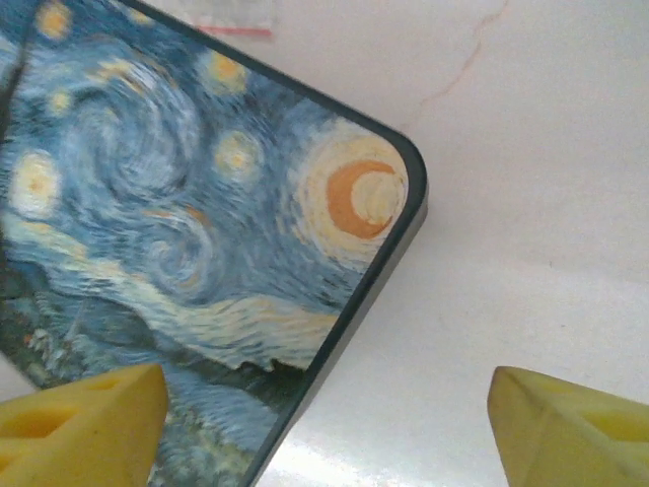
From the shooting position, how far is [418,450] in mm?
168

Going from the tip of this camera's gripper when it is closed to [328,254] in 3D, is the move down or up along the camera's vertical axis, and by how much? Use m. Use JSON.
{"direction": "up", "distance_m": 0.031}

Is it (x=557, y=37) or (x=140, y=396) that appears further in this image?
(x=557, y=37)

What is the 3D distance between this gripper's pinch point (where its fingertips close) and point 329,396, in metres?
0.09

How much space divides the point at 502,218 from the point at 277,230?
100mm

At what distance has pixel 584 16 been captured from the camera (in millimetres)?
152

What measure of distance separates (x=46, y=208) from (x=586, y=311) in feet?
0.65

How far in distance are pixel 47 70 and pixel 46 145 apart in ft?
0.08

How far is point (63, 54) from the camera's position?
0.13 metres

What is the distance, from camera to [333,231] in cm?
10.3

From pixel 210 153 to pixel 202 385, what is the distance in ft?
0.22

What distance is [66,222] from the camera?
0.13 m

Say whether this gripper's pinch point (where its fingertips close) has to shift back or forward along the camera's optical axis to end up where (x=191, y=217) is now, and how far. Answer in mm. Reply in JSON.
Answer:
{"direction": "forward", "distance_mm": 21}

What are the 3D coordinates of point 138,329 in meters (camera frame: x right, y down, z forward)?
(-0.056, 0.026, 0.120)

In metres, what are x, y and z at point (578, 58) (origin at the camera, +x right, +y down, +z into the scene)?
(0.099, -0.072, 0.152)

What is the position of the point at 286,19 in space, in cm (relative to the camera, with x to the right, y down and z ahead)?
(-1.7, -10.6, 18.7)

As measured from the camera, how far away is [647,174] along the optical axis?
0.15 metres

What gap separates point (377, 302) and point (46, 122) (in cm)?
14.0

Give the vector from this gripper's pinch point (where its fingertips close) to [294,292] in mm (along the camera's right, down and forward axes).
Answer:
(-9, -21, 11)

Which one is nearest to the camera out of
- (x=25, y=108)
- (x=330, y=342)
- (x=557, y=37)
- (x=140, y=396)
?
(x=140, y=396)

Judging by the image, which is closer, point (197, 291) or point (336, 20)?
point (197, 291)

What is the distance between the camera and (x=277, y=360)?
107 millimetres

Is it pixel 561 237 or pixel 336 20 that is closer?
pixel 561 237

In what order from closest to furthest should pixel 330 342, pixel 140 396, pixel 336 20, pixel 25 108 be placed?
pixel 140 396 < pixel 330 342 < pixel 25 108 < pixel 336 20

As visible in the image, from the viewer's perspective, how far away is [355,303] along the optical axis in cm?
10.2

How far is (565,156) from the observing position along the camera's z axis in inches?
6.04

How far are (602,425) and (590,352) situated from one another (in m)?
0.09
